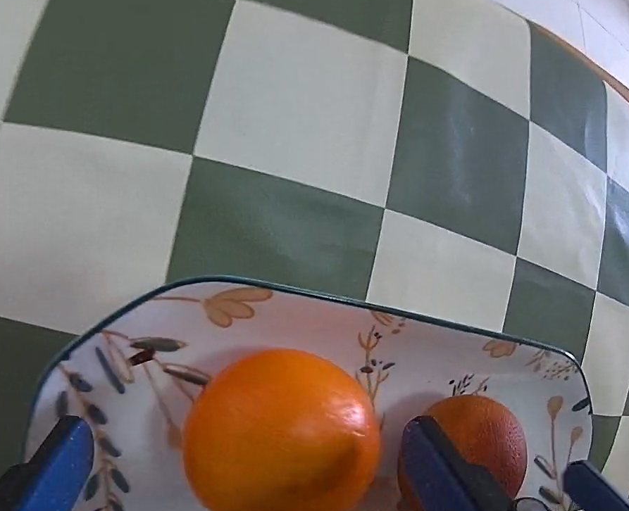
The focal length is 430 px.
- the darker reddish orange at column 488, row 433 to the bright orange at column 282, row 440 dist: 8.3cm
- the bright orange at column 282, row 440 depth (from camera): 10.7cm
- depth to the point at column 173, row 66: 15.0cm
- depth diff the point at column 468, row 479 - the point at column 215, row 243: -7.2cm
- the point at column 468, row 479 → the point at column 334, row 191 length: 11.7cm
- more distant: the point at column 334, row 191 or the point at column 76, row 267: The point at column 334, row 191
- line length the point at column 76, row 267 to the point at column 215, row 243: 5.3cm
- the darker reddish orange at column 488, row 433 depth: 14.1cm
